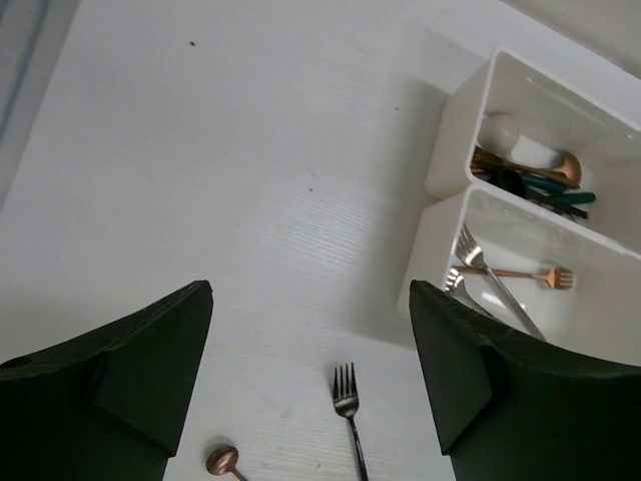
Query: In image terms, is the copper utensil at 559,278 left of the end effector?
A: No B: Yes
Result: A
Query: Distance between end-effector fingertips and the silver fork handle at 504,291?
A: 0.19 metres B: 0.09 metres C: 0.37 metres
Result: C
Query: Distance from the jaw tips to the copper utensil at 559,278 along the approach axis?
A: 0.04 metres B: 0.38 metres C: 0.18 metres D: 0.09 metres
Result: C
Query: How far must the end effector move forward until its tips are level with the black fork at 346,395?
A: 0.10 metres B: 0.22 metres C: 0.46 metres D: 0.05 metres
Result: D
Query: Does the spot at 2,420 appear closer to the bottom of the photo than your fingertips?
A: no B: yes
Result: B
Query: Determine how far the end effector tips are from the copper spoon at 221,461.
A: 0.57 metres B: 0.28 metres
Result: B
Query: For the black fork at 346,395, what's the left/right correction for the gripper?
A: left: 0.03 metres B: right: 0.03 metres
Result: B
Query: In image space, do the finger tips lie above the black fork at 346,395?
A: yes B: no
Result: A
